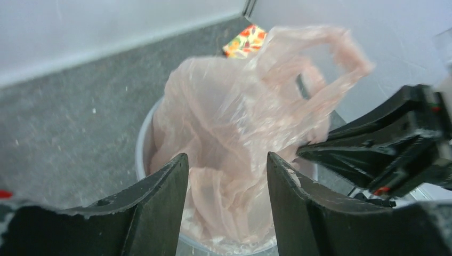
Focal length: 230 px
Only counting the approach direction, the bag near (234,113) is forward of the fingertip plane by 6.8 centimetres.
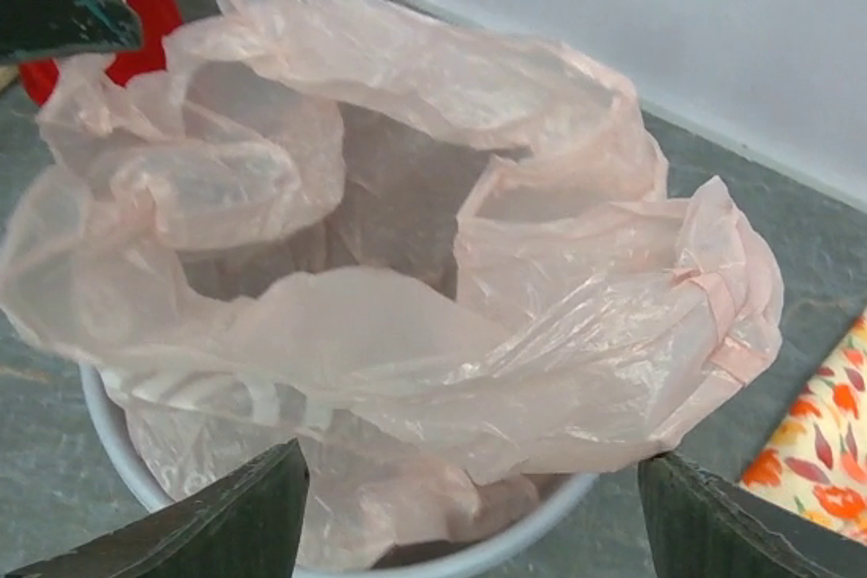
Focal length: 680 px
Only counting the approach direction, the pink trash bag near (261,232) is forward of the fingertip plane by 14.5 centimetres.
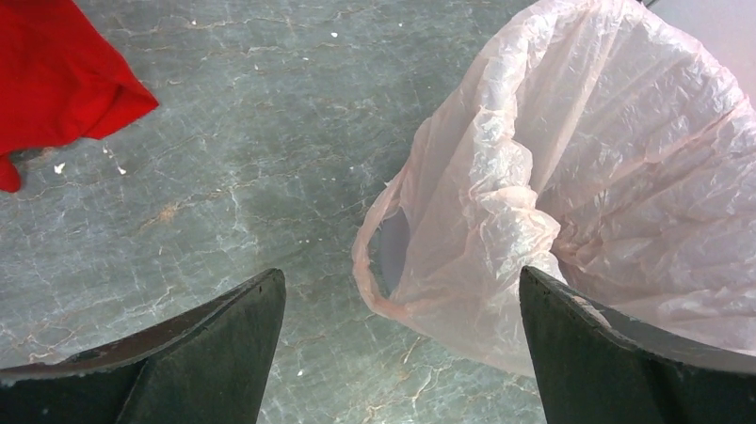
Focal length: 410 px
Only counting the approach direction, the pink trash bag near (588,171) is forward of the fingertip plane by 20.0 centimetres.
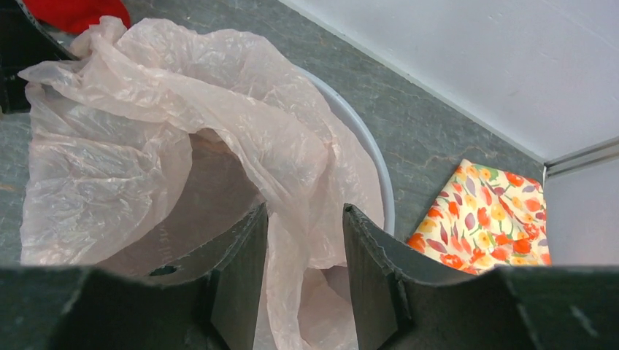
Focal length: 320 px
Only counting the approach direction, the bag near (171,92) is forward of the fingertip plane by 7.6 centimetres.
